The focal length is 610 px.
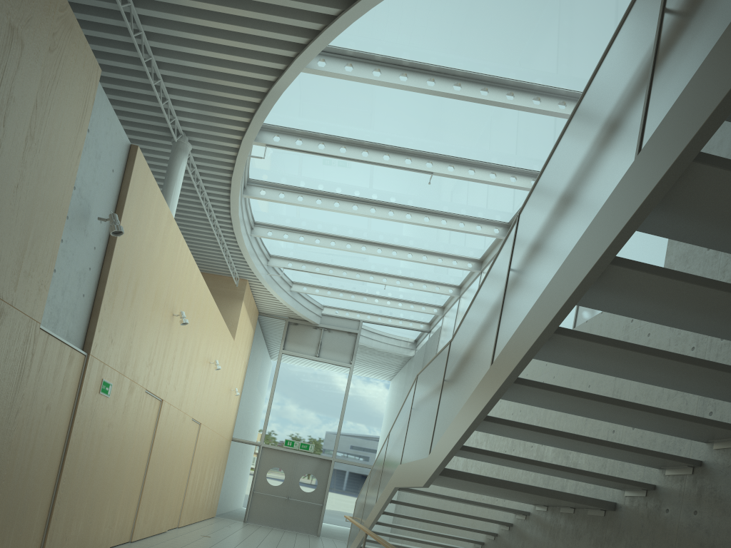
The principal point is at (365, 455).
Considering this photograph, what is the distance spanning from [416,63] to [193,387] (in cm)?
595

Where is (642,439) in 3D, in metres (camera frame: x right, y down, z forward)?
(2.16, -0.12, 4.72)

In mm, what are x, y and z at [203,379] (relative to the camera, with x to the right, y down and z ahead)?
(-2939, -1367, 10976)

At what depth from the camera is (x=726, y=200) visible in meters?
2.11

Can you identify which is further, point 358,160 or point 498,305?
point 358,160

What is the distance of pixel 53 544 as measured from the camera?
5.71 m

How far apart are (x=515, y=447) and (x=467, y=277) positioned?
6394 millimetres

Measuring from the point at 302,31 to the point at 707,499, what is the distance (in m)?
5.37

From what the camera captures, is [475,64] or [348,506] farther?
[348,506]

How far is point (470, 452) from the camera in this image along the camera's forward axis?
169 inches

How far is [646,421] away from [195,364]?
26.2 feet

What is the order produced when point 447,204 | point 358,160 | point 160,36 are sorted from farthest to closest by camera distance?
point 447,204 → point 358,160 → point 160,36

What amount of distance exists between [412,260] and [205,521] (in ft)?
24.3

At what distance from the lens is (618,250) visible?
7.41 ft

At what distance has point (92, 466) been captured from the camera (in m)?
6.30

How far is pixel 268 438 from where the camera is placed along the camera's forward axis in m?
16.4

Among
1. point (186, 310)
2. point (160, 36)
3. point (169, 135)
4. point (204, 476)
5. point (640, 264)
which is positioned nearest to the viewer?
point (640, 264)

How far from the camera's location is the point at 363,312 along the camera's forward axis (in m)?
16.8

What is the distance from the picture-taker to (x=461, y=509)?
9669mm

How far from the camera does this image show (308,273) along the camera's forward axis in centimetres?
1413

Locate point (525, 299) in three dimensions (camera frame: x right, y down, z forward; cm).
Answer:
(85, -83, 321)

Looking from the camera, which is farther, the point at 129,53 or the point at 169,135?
the point at 169,135

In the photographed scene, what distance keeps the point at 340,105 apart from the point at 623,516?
235 inches
